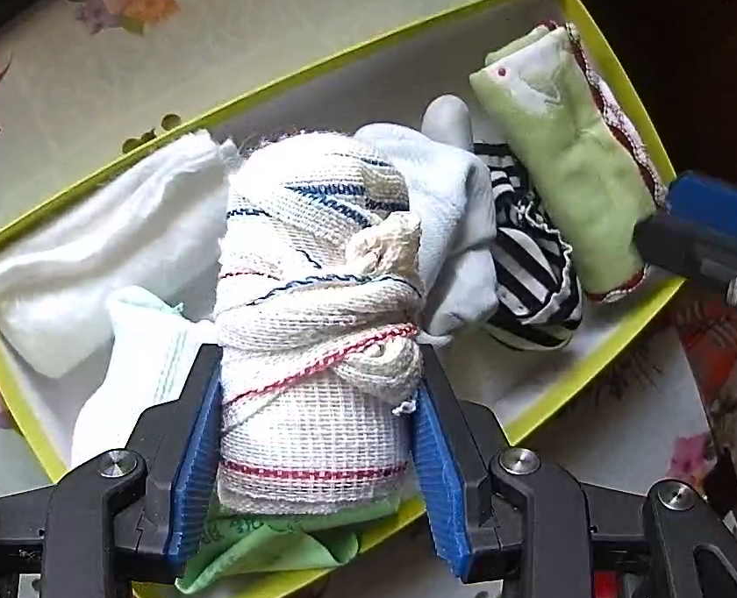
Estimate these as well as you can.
How far away from the viewer does the surface at (455, 35) sit?
[A] 8.3 inches
[B] 13.5 inches
[C] 5.1 inches
[A]
What's the depth of the surface at (556, 234) in this frame?
[A] 17.2 inches
[B] 3.8 inches
[C] 8.1 inches
[C]
Ranking the surface at (61, 17) and the surface at (719, 120) by distance from the camera, which comes out farther?
[A] the surface at (61, 17)
[B] the surface at (719, 120)
[B]
